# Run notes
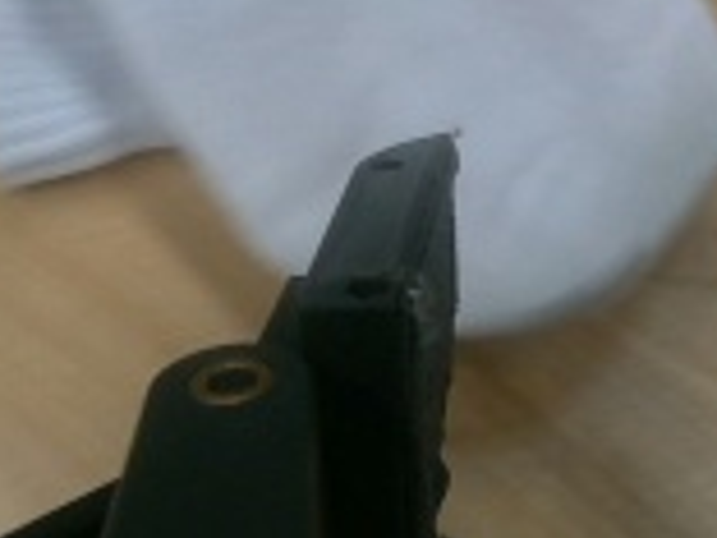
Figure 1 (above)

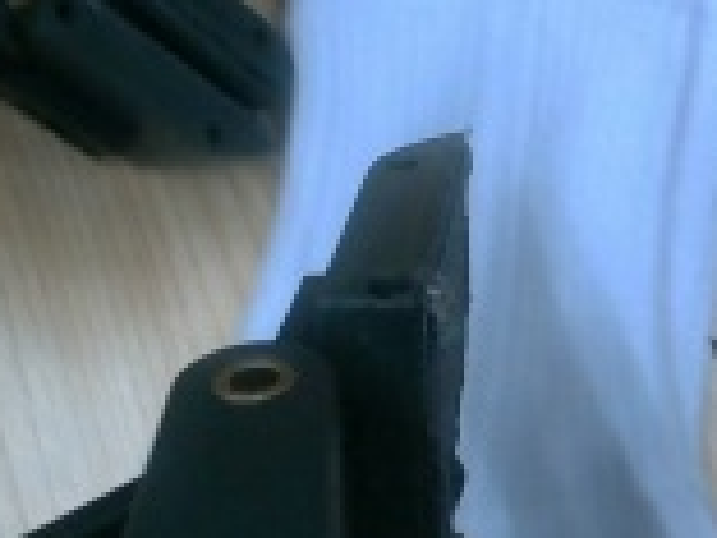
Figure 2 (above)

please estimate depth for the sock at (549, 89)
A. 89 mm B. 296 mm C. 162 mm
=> C. 162 mm
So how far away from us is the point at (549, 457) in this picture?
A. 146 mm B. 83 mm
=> A. 146 mm
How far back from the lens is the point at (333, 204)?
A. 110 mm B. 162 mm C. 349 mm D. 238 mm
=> B. 162 mm
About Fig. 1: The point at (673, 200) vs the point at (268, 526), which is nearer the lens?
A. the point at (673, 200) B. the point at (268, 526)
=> B. the point at (268, 526)
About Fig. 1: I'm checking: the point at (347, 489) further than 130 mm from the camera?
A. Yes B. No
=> B. No
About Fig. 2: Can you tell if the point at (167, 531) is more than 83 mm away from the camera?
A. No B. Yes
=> A. No
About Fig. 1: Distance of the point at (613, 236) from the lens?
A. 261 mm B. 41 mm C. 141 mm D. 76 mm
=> C. 141 mm
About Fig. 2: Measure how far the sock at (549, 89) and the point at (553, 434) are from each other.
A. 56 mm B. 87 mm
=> A. 56 mm
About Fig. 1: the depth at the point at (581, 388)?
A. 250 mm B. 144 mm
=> B. 144 mm
